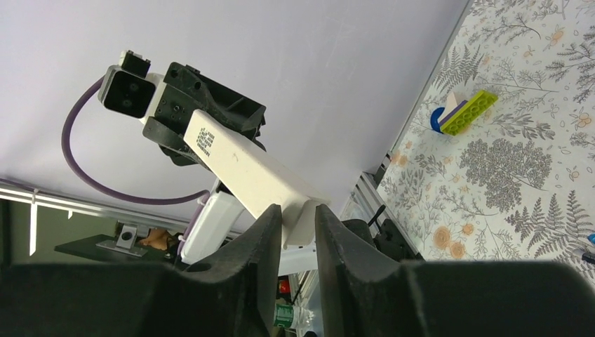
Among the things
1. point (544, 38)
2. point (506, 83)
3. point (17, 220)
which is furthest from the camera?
point (17, 220)

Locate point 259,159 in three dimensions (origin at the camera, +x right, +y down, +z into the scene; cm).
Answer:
(-2.4, -0.7, 17.9)

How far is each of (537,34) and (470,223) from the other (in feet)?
0.987

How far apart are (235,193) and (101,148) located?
0.730 meters

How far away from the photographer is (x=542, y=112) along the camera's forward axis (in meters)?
0.411

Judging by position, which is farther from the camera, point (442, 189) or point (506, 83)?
point (442, 189)

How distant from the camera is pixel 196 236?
48.8cm

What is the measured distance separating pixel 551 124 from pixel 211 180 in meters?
0.721

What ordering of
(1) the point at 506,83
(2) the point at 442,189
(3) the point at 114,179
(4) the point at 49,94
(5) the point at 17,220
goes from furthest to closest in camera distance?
(5) the point at 17,220 → (3) the point at 114,179 → (4) the point at 49,94 → (2) the point at 442,189 → (1) the point at 506,83

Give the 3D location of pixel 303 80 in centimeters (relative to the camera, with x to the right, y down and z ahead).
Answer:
(0.7, -22.0, 73.0)

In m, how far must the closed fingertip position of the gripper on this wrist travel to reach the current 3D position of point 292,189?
0.010

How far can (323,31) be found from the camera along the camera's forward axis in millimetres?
686

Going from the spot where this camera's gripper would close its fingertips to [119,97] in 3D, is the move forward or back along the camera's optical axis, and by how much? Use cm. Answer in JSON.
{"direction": "forward", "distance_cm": 15.2}

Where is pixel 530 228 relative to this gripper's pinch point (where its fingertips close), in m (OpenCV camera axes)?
(0.296, 0.054, 0.236)

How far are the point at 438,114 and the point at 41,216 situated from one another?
328.7cm

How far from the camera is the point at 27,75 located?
2.157 ft

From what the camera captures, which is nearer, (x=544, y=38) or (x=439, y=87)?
(x=544, y=38)

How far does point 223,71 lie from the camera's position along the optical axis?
701 mm

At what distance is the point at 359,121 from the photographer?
0.795m

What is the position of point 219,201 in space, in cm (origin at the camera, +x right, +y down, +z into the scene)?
(-12.0, 4.4, 44.8)

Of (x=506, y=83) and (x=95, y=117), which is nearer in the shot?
(x=506, y=83)

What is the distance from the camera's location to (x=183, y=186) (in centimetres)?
82.2

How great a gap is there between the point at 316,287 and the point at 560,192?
73.9 cm

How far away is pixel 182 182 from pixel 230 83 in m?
0.299

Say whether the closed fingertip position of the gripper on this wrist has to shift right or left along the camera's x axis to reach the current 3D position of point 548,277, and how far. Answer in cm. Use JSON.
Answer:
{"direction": "right", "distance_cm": 2.8}

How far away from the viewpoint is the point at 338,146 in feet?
2.694

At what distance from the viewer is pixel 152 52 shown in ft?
2.181
